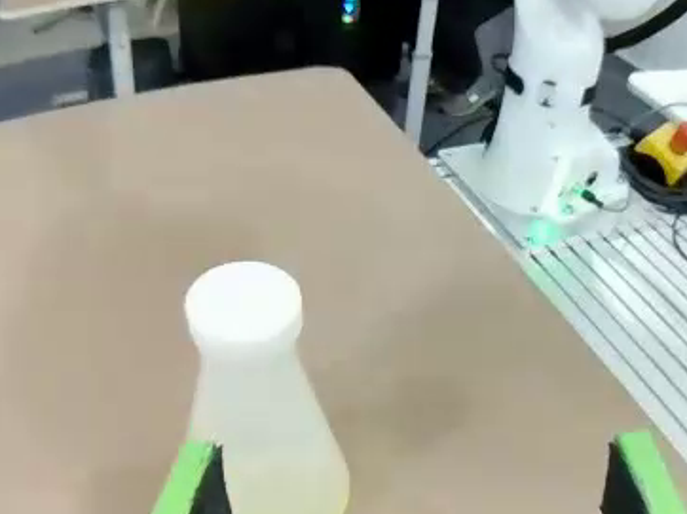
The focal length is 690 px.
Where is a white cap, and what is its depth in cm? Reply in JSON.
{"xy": [241, 306], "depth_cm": 29.3}
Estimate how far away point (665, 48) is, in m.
3.075
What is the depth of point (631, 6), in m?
0.669
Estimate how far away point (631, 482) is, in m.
0.131
